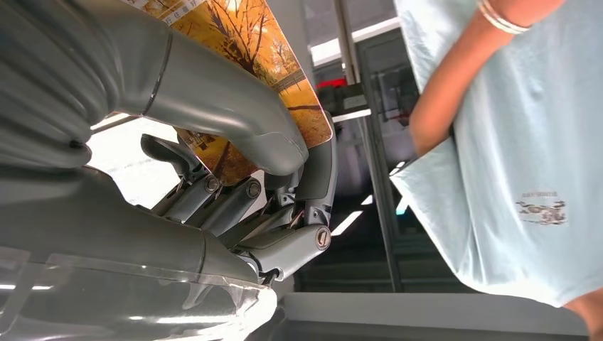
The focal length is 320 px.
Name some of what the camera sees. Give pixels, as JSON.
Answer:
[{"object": "orange picture card", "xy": [284, 85]}]

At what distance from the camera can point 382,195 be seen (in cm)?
274.4
